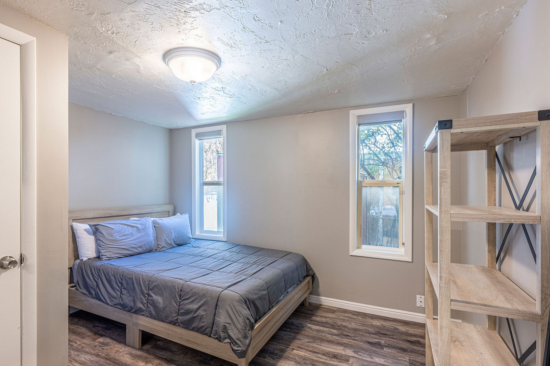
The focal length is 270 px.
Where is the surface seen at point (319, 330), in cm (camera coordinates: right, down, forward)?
(43, 150, 274)

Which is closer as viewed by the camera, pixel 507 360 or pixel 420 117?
pixel 507 360

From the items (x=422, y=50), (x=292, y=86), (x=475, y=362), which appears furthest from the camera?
(x=292, y=86)

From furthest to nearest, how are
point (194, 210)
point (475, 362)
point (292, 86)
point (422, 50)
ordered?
point (194, 210) > point (292, 86) > point (422, 50) > point (475, 362)

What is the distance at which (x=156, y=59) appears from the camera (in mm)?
2036

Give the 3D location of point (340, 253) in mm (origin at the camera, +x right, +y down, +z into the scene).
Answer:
(750, 846, 3324)

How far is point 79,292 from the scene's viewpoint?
257 cm

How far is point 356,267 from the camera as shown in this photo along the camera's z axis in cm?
325

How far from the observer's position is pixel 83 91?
8.66ft

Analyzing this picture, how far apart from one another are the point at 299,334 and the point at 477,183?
204 centimetres

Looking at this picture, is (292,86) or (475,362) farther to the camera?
(292,86)

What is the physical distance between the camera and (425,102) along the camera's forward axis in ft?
10.2

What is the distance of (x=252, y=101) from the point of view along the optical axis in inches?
121

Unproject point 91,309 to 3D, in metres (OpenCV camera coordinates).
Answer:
(-1.85, 1.28, 2.51)

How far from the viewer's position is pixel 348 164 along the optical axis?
333 cm

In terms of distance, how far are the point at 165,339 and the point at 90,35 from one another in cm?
258

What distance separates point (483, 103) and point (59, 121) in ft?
9.68

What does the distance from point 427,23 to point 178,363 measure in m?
2.95

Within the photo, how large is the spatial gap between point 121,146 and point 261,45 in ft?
8.60

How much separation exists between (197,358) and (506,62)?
3017 millimetres

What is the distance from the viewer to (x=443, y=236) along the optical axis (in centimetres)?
127

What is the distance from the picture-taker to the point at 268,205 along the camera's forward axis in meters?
3.71

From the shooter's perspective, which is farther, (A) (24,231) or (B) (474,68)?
(B) (474,68)
